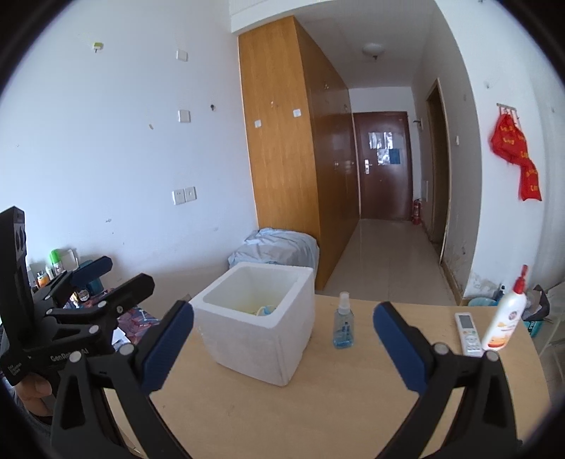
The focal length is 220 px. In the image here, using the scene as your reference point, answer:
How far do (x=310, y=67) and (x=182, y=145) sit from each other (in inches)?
50.99

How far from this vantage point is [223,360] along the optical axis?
0.369 meters

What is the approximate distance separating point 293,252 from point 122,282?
1115 mm

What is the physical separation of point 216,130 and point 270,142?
0.462 meters

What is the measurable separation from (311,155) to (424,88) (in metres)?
2.199

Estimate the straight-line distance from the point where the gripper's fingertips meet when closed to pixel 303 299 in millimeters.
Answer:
251

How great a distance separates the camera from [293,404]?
0.942ft

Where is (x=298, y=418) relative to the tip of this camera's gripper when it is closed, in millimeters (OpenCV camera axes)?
(24, 249, 130)

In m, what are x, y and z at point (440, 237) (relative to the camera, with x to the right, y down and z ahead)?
(2.141, -0.040, 2.386)

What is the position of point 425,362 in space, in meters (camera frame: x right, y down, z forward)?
(0.053, 0.046, 0.058)

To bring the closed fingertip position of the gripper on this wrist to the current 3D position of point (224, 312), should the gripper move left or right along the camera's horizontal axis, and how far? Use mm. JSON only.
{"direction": "left", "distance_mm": 91}

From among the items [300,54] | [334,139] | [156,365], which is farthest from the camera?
[334,139]

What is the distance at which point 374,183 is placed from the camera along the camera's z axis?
361.8 cm

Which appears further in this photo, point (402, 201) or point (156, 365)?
point (402, 201)

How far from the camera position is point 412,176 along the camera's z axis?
3249 millimetres

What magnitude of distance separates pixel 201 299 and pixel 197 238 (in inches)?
42.82

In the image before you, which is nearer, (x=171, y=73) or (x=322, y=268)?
(x=171, y=73)

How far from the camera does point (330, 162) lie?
6.451 feet

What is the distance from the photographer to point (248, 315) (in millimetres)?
299

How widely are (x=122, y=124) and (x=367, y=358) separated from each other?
4.488ft

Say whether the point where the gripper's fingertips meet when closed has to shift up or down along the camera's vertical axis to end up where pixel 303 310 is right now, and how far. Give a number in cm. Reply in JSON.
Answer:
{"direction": "down", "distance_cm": 9.0}

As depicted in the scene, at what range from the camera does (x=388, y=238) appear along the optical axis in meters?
2.895

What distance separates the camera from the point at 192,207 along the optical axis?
4.253 feet

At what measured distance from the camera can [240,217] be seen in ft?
5.713

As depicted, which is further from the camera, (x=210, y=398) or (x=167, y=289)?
(x=167, y=289)

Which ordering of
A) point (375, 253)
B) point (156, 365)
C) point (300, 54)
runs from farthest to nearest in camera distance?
1. point (375, 253)
2. point (300, 54)
3. point (156, 365)

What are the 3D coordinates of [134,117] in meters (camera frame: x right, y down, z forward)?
(-0.804, -0.664, 0.820)
